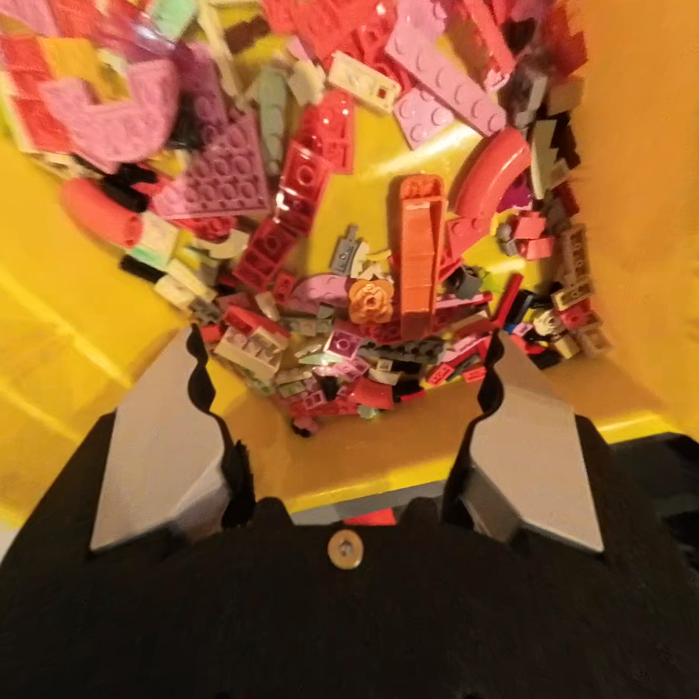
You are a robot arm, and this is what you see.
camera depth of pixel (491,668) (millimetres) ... 39
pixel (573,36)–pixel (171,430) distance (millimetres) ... 157
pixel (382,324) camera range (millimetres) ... 150
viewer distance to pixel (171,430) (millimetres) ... 76
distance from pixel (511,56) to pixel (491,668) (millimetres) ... 139
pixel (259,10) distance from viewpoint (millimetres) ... 92
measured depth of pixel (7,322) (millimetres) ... 96
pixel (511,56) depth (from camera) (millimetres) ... 86
